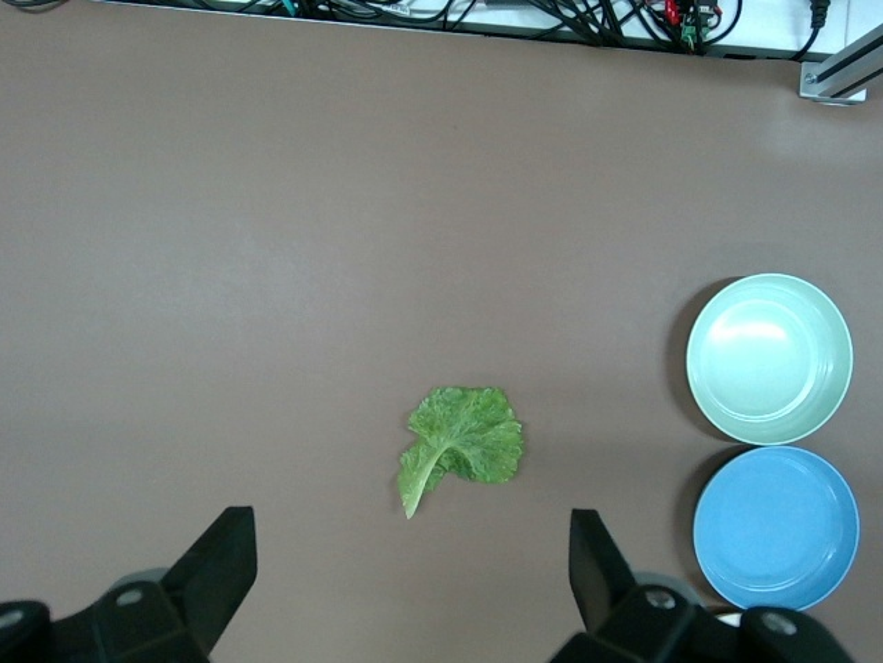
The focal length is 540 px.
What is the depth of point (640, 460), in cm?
63.2
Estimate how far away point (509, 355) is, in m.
0.624
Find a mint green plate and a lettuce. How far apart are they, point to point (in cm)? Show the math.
Mint green plate: at (767, 346), depth ≈ 63.0 cm
Lettuce: at (467, 428), depth ≈ 61.0 cm
Gap in the image plane ≈ 37.0 cm
Depth gap = 63.0 - 61.0 = 2.0 cm
Total distance = √(gap in the image plane² + depth gap²) = √(37.0² + 2.0²) = 37.1 cm
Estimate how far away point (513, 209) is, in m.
0.623
